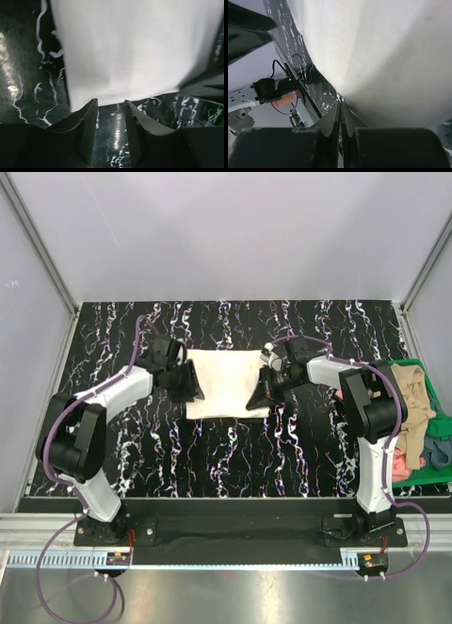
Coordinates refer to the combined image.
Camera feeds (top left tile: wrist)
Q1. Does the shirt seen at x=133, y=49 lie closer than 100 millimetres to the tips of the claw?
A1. Yes

